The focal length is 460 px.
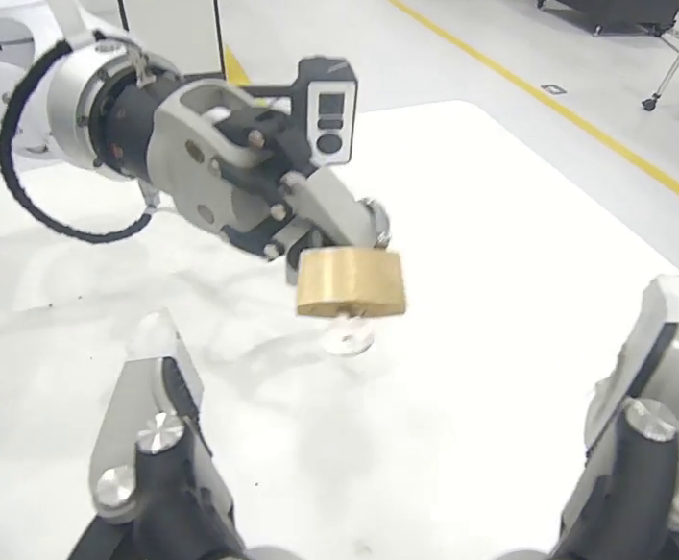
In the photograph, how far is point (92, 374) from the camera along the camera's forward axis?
0.325 m

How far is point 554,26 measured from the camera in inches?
134.78

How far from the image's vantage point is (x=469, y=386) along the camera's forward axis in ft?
1.039

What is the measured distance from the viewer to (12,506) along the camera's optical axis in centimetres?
26.4

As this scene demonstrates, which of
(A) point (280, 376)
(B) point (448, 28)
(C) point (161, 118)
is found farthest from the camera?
(B) point (448, 28)

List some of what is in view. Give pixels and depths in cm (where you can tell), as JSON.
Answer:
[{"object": "lock", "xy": [348, 282], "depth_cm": 19.8}, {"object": "key", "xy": [348, 338]}]

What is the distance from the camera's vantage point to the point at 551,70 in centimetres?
270.6

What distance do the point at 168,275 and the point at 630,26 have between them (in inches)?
183.08

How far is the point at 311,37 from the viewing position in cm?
285.9

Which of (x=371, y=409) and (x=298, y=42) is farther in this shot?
(x=298, y=42)

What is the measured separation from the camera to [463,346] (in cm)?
34.1

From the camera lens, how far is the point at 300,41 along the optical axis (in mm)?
2799

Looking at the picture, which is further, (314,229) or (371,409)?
(371,409)

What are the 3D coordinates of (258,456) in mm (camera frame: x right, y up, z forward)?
(-48, -108, 281)

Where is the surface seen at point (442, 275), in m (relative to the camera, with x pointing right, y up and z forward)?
(0.092, 0.005, 0.396)

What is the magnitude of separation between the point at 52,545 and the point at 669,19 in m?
5.009

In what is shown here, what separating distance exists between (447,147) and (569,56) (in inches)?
121.90

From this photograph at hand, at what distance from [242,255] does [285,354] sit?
115 millimetres
